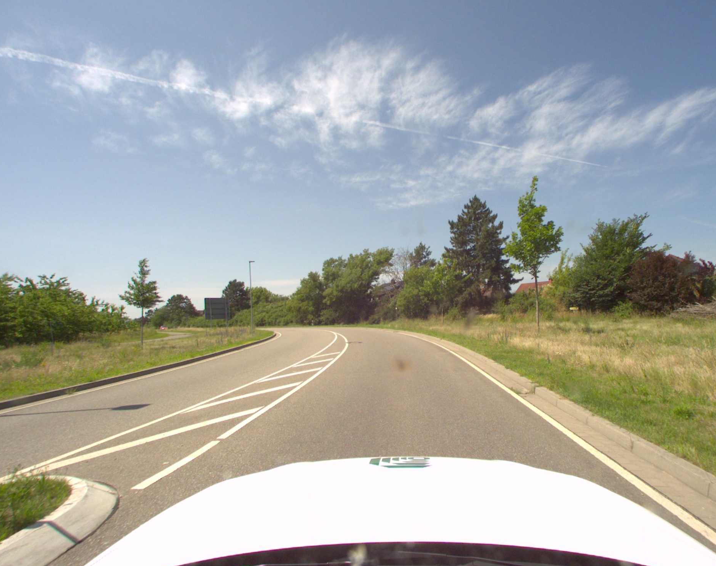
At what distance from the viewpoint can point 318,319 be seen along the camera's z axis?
63.9 metres

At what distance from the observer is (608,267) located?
28085 mm

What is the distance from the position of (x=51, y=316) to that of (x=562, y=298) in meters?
47.8

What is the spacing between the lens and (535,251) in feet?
55.5

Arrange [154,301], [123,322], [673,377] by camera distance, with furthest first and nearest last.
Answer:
[123,322] > [154,301] > [673,377]

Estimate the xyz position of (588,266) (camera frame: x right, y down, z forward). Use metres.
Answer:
(19.94, -1.47, 30.24)

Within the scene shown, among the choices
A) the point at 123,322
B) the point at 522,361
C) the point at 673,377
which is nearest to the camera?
the point at 673,377

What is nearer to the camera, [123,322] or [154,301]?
[154,301]

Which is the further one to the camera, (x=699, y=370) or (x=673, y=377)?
(x=673, y=377)

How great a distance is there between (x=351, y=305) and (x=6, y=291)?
124ft

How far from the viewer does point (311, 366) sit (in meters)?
11.1

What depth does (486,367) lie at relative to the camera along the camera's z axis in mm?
9714

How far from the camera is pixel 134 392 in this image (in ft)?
29.5

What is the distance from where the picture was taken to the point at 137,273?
24700mm

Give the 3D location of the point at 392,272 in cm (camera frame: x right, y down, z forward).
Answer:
(515, -132, 5196)

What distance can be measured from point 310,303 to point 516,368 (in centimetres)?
5907

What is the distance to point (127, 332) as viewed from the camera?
45.0 m

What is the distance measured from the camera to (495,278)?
37.8 metres

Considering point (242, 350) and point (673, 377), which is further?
point (242, 350)

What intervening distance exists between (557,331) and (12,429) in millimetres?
15409

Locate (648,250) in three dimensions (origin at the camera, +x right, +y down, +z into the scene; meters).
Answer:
(24.93, -2.80, 29.74)

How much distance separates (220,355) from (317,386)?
1047 cm

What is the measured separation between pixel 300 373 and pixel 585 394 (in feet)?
22.9
